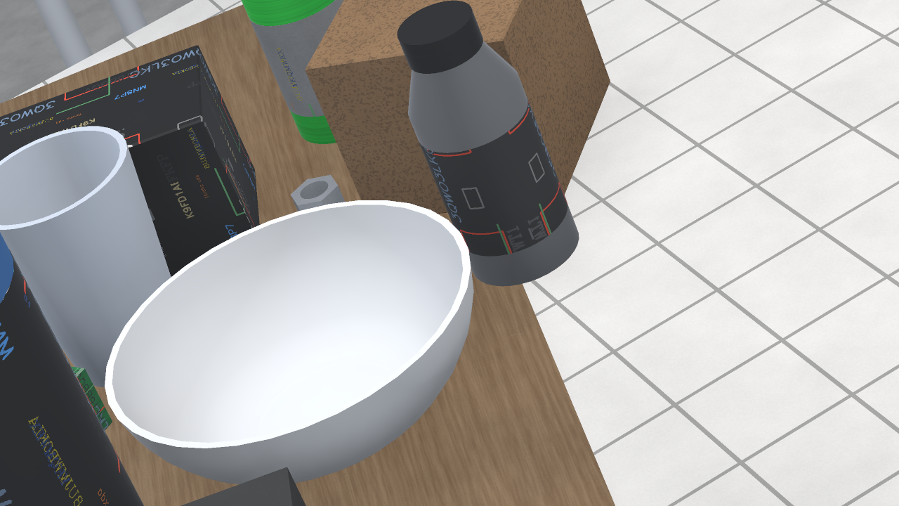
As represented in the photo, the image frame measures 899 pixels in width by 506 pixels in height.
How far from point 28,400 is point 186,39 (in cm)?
48.5

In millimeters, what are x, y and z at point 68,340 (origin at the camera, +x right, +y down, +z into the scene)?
(-153, 35, 1069)

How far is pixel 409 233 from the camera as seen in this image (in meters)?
1.03

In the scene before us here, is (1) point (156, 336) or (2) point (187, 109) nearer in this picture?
(1) point (156, 336)

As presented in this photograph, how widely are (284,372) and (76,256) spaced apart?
92 millimetres

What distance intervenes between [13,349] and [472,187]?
230 mm

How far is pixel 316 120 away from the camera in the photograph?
1178mm

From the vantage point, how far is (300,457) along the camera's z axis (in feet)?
3.07

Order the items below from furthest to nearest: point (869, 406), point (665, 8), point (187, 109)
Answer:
point (665, 8), point (187, 109), point (869, 406)

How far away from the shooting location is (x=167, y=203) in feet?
3.65

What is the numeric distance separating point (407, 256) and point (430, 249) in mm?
15

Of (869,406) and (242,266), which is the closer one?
(869,406)

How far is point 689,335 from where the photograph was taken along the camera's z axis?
3.211 feet

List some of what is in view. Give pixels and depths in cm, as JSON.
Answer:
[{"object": "bowl", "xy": [296, 342], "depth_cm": 104.5}, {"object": "cup", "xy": [83, 241], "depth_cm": 103.4}]

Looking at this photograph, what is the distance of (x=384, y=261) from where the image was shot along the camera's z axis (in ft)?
3.40

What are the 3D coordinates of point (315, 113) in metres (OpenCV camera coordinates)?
(-0.059, -0.061, 1.176)

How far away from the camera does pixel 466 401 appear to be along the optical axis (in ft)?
3.25

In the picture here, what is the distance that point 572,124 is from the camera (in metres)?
1.10
